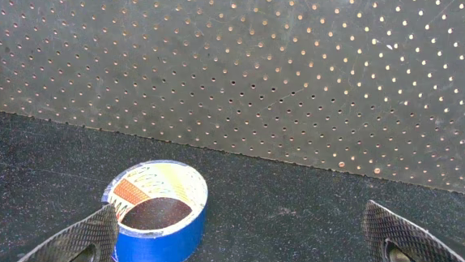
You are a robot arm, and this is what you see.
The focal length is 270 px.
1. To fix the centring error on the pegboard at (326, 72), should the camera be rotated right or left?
Right
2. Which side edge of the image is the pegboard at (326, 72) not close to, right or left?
Left
